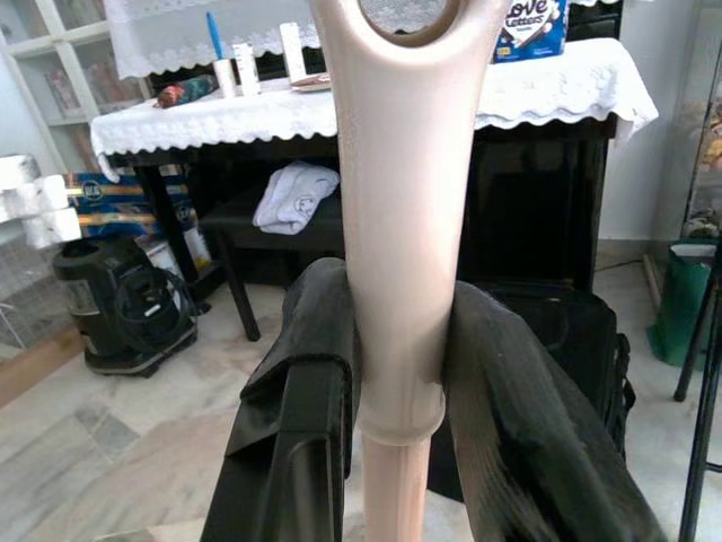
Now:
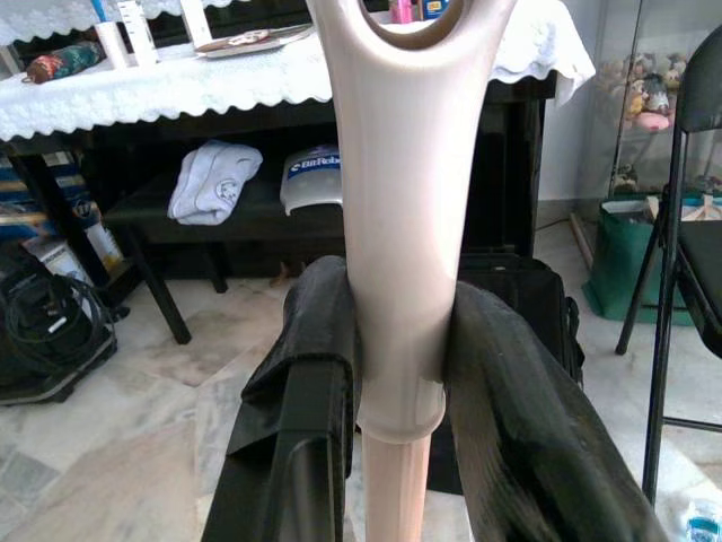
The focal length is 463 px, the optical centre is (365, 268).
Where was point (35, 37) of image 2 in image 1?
[166, 71]
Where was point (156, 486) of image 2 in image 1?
[215, 460]
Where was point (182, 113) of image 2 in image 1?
[274, 137]
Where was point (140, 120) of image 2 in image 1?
[239, 141]
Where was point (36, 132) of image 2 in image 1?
[157, 147]
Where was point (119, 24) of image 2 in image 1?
[232, 61]
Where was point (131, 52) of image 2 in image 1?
[239, 84]
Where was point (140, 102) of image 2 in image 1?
[241, 126]
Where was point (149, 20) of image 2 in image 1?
[256, 58]
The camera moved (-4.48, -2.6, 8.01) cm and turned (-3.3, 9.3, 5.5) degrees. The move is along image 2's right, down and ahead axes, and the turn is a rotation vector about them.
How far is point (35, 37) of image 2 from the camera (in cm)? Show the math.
Same point in image 1: (166, 71)
Lens distortion: small
Corrected for the turn = (166, 71) rotated by (3.3, -9.3, -5.5) degrees = (40, 45)
Parallax in y = 45 - 37 = 8 px, too small to triangulate
Depth ≈ 125.6 cm
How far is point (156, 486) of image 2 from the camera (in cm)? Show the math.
Same point in image 1: (215, 460)
Lens distortion: small
Corrected for the turn = (215, 460) rotated by (3.3, -9.3, -5.5) degrees = (151, 458)
Parallax in y = 458 - 486 = -28 px
Pixels from centre = 458 - 268 = 190 px
Depth = (focal length · move down - pixels from centre · move ahead) / parallax = (463 · (-2.6) - 190 · 8.01) / (-28) = (-1203.8 - 1521.9) / (-28) = -2725.7 / (-28) = 97.3 cm
